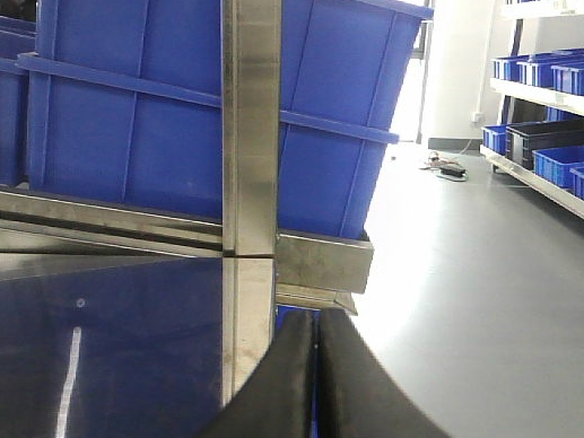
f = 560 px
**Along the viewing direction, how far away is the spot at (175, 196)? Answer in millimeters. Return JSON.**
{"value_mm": 751}

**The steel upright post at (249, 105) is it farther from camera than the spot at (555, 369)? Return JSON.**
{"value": false}

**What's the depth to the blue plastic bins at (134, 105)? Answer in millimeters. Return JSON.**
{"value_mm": 708}

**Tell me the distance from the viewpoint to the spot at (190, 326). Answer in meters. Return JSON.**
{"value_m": 0.513}

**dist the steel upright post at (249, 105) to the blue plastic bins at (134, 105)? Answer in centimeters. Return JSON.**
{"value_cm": 17.1}

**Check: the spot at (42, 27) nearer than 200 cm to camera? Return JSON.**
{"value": true}

